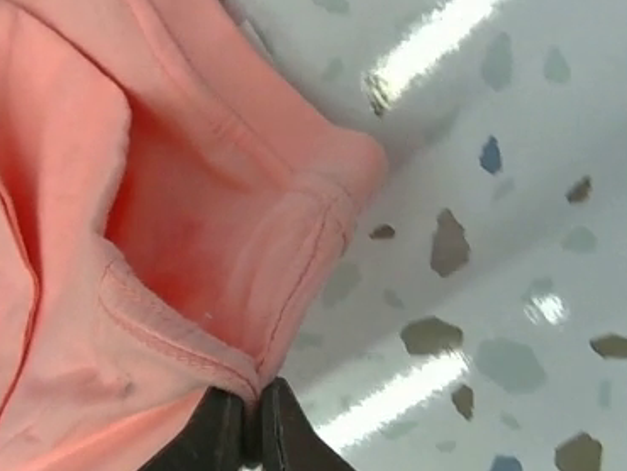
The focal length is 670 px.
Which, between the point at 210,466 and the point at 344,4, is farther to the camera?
the point at 344,4

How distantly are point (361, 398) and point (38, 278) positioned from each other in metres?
0.14

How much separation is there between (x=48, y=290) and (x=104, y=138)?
0.232 feet

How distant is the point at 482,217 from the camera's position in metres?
0.22

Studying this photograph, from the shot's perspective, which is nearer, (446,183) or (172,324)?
(172,324)

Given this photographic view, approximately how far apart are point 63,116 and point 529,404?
19.2 centimetres

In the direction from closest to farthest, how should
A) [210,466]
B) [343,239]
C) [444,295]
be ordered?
[210,466]
[343,239]
[444,295]

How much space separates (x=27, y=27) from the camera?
0.23m

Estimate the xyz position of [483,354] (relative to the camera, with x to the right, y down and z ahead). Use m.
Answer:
(0.058, 0.041, 0.231)

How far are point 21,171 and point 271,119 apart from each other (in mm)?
104

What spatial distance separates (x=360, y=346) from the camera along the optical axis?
24.6 cm

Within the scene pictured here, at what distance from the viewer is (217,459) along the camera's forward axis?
9.0 centimetres

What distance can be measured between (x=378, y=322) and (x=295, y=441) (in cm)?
14.5

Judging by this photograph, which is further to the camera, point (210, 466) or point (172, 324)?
point (172, 324)

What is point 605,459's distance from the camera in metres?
0.23

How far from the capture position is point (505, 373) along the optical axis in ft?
0.75

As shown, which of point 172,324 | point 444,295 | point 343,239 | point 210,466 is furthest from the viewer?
point 444,295

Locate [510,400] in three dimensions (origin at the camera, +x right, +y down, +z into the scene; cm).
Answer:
(6.8, 5.7, 23.2)

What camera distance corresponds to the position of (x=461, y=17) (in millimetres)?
208

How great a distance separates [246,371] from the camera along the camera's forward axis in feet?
0.50

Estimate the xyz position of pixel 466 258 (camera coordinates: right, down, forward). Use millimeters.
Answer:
(50, 8, 225)

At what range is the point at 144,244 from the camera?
0.769 ft

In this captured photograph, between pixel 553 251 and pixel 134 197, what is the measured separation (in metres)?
0.14
